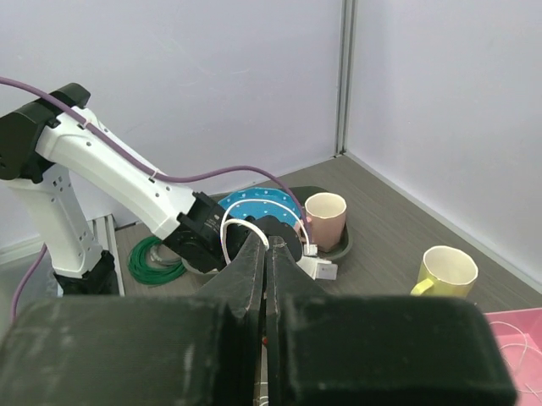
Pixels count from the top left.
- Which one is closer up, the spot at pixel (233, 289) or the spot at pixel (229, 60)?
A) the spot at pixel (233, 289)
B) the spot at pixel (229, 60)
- A)
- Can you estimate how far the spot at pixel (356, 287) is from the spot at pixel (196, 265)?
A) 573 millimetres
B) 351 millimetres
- B)
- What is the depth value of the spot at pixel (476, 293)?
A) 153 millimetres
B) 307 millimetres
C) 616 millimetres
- C)
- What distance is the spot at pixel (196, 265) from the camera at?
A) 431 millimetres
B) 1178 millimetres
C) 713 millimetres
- A)
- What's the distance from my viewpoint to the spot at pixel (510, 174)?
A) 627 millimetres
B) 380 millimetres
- A)
